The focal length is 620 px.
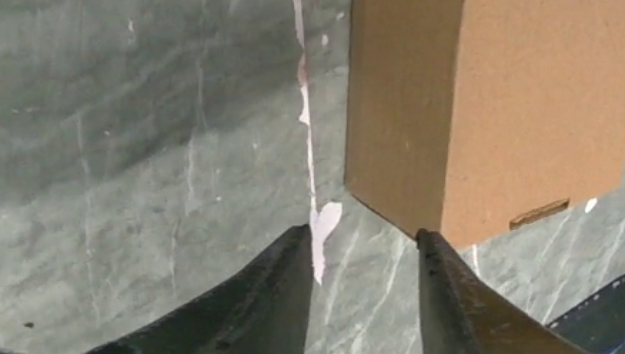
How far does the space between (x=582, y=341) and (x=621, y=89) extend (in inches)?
9.25

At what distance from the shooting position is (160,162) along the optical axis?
0.594ft

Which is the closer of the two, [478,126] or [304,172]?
[478,126]

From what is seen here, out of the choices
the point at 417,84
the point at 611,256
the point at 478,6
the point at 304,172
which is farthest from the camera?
the point at 611,256

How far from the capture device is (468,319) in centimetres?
8.8

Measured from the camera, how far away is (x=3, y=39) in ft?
0.490

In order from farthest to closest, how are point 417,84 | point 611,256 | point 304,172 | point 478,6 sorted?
point 611,256, point 304,172, point 417,84, point 478,6

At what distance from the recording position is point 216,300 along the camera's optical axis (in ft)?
0.326

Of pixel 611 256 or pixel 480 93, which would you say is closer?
pixel 480 93

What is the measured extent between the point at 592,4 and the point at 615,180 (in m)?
0.075

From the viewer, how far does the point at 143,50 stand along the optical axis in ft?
0.546

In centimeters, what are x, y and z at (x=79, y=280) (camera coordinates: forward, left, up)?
(18.2, 6.5, -2.9)

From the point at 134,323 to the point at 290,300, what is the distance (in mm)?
106

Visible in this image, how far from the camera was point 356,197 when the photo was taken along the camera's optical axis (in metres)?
0.226

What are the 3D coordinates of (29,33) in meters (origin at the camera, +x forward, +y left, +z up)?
(0.152, 0.065, 0.033)

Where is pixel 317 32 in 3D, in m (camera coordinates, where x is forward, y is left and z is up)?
(0.191, -0.002, 0.045)

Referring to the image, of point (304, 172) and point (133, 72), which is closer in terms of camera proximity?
point (133, 72)

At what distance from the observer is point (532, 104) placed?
0.178 meters

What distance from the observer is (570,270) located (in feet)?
1.100

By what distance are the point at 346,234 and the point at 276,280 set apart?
0.126m

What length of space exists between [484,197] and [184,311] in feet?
0.367

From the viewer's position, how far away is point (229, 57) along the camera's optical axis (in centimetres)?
17.9

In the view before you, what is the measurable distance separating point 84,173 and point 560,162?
0.144 m
